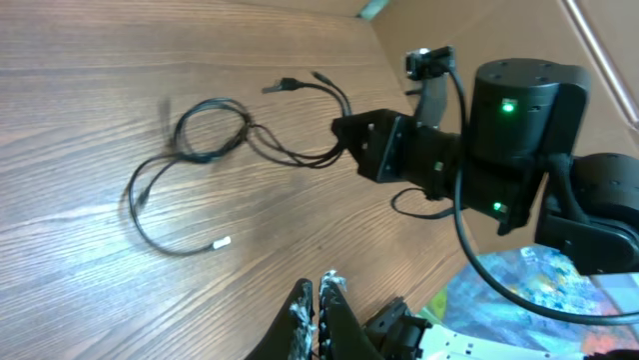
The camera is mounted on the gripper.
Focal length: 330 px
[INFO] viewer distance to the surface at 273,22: 77.9 cm
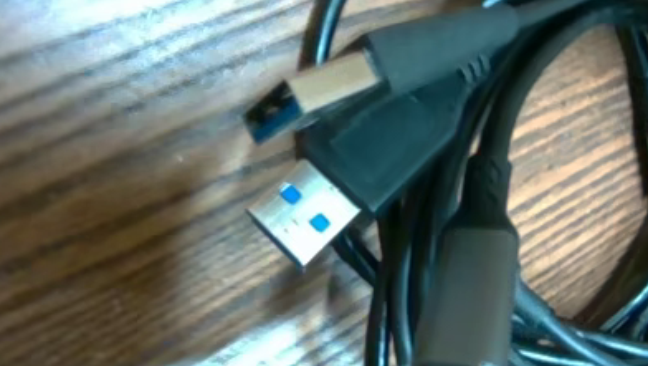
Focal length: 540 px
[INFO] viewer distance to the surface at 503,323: 6.7 cm
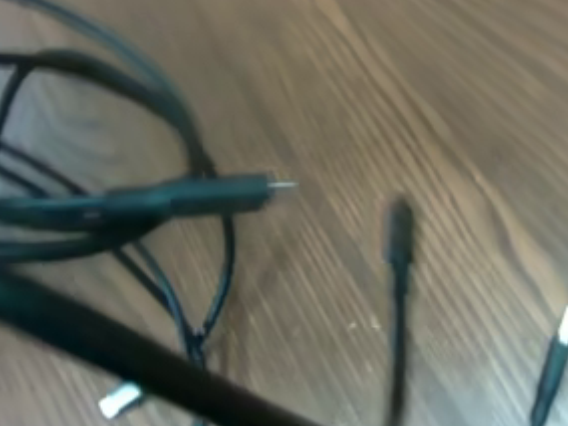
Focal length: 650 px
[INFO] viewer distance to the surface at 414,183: 32.8 cm
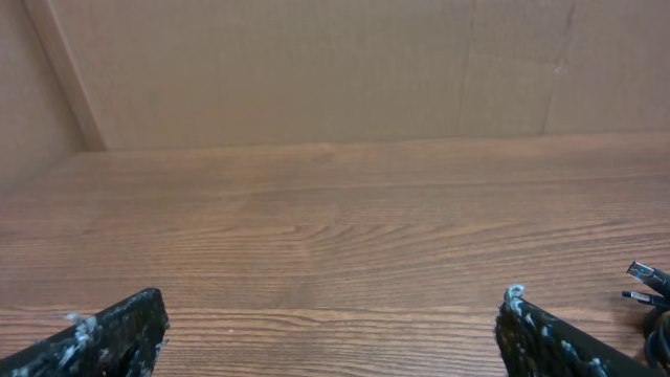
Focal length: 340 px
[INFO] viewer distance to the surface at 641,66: 53.5 cm
